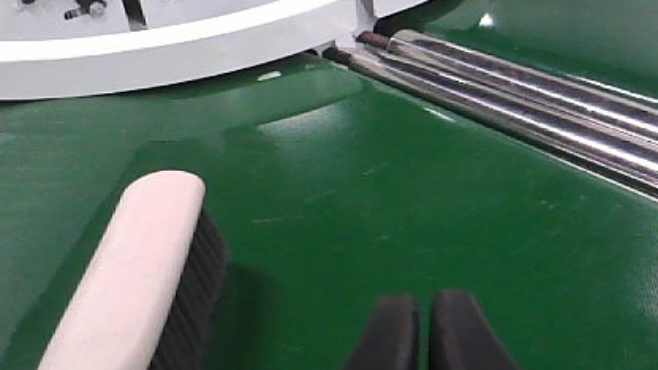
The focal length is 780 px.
Q1. Which direction, right or left from the camera's perspective, does the broom at x=103, y=318 travel if someone pushes it directly toward the steel rollers at x=628, y=143?
A1. right

Q2. To move the steel rollers at x=628, y=143 onto the spot of the broom at x=103, y=318 by the shortest path, which way does it go in the image, right or left?
A2. left

Q3. In a depth map from this camera where larger values mean farther, would the steel rollers at x=628, y=143 have a larger value than the broom at x=103, y=318?
A3. yes

Q4. If the photo were a map with north at the top, would the steel rollers at x=628, y=143 be north of the broom at x=103, y=318?
A4. yes

Q5. If the steel rollers at x=628, y=143 and the broom at x=103, y=318 swapped places, would the steel rollers at x=628, y=143 look smaller to the camera afterward?
A5. no

